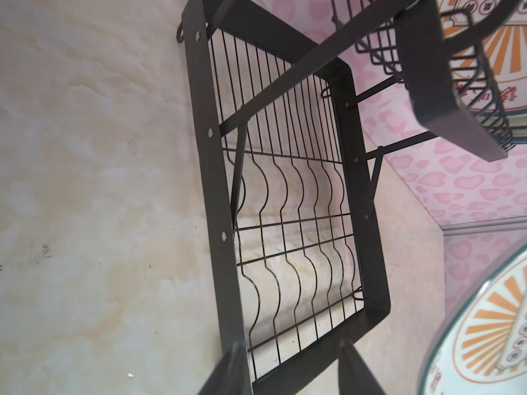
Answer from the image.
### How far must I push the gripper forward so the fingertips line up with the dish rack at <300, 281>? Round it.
Roughly 8 in

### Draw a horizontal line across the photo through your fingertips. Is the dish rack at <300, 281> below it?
No

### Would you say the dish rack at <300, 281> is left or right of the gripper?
Right

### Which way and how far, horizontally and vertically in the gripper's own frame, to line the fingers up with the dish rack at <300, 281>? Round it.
Right: 1 in, down: 6 in

